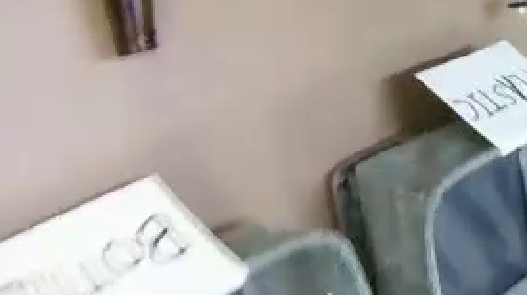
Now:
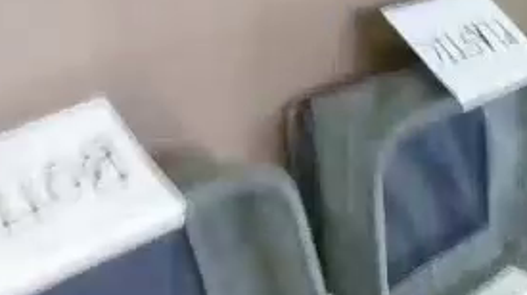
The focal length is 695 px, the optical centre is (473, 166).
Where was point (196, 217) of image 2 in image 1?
[253, 281]
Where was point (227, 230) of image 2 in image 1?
[284, 293]
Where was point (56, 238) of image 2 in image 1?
out of view
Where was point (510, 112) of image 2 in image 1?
out of view
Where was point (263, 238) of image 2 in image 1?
out of view
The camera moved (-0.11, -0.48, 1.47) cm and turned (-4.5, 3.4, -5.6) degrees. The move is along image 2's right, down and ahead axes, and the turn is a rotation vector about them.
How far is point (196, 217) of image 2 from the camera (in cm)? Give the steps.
Match in image 1: (253, 281)
Lens distortion: too large to triangulate
Depth ≈ 41.0 cm
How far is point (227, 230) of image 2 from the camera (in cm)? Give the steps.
Match in image 1: (284, 293)
Lens distortion: too large to triangulate
Depth ≈ 41.6 cm
